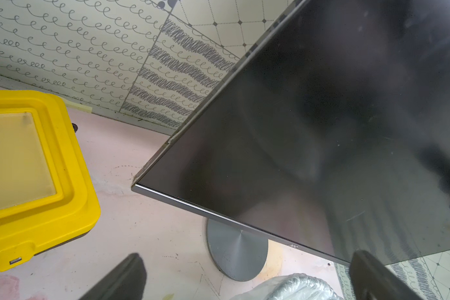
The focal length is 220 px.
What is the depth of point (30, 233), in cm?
20.2
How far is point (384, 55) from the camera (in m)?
0.153
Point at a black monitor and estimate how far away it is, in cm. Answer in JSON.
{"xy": [374, 131], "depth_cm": 20.6}
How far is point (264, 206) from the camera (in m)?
0.305
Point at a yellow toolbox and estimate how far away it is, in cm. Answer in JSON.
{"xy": [19, 203], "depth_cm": 20.4}
